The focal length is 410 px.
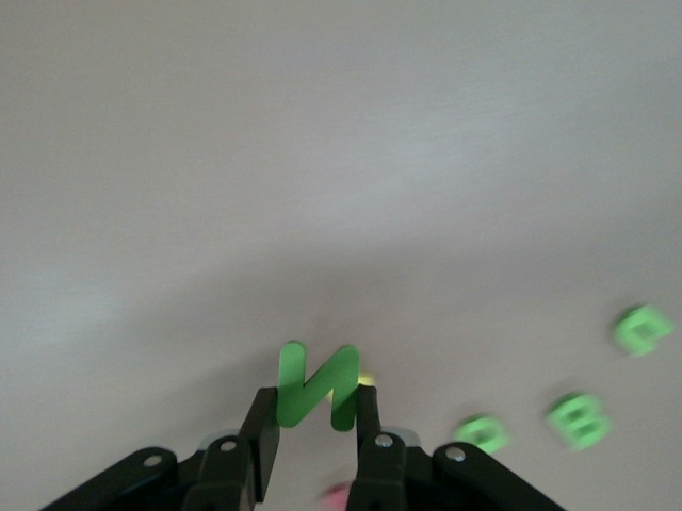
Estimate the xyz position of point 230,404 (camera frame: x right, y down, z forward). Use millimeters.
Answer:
(-69, 90, 252)

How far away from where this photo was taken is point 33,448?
0.256m

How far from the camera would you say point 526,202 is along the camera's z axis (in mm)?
240

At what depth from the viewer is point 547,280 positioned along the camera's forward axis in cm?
24.6

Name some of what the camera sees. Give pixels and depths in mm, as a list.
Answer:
- green N-shaped letter (317, 384): 152 mm

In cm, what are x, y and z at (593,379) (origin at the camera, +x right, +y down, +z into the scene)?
(15.4, 7.6, 25.3)

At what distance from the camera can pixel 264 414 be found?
13.7 cm

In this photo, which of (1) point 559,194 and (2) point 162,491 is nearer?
(2) point 162,491

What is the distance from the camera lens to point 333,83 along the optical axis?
9.10 inches

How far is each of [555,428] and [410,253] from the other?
145 millimetres

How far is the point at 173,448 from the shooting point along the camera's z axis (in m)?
0.256

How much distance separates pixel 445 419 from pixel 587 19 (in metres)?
0.247

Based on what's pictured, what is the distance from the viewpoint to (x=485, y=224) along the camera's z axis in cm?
24.2

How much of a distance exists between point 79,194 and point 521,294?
26.7 centimetres

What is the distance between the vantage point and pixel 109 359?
248 millimetres

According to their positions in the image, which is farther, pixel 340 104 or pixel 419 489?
pixel 340 104

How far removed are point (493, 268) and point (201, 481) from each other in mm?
198
